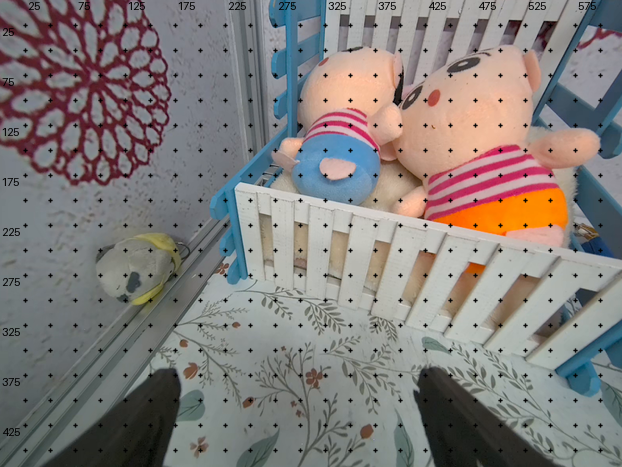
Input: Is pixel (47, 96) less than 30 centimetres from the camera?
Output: Yep.
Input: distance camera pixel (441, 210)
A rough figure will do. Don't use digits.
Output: Twenty-two centimetres.
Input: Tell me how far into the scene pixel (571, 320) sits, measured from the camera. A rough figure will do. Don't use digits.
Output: Nineteen centimetres.
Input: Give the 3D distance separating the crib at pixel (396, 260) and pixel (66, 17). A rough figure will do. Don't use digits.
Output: Thirty centimetres.
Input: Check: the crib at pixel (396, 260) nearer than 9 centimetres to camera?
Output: Nope.
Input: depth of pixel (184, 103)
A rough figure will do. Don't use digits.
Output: Thirty-two centimetres.
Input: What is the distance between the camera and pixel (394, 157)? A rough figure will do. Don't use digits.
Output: Twenty-eight centimetres.
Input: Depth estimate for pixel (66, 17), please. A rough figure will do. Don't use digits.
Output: Twenty centimetres.
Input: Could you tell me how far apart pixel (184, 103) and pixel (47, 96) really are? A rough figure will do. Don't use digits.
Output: Fifteen centimetres.
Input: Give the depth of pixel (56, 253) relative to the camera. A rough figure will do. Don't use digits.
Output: Twenty-two centimetres.
